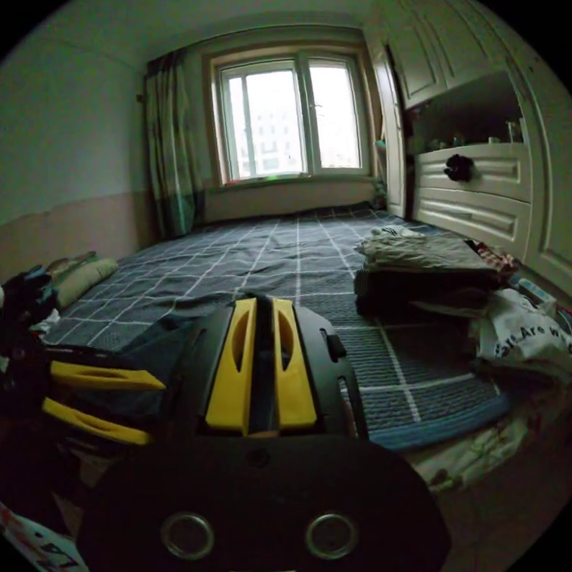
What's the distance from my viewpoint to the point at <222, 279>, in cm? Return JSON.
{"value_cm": 118.5}

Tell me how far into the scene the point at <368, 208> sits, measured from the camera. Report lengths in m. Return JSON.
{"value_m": 3.027}

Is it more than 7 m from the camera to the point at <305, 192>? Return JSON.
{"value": false}

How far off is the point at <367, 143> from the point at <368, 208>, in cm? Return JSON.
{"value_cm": 122.5}

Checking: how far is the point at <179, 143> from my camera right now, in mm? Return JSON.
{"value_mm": 2513}

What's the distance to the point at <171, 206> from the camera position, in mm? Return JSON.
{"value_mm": 2708}

